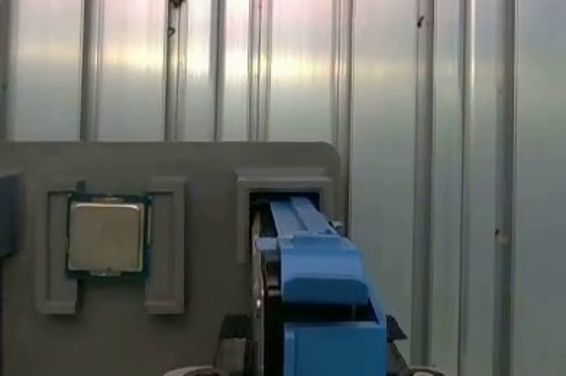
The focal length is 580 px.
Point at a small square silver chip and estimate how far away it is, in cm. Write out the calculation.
Pixel: (107, 235)
Endpoints: (105, 275), (107, 199)
Apparent size = √((107 - 105)² + (275 - 199)²) = 76 px
Physical size ≈ 3.4 cm
Distance from the camera = focal length · physical size / apparent size = 580 · 3.4 / 76 = 25.9 cm
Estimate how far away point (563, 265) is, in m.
0.276
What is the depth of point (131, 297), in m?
0.260
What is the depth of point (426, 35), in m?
0.281
